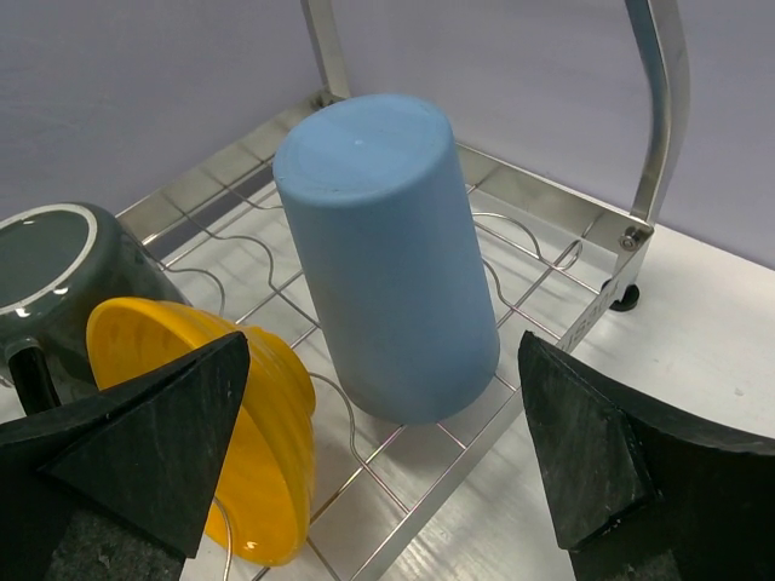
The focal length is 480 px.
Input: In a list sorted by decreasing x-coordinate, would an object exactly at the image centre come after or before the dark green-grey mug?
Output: before
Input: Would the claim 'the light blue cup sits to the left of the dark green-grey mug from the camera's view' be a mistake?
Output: yes
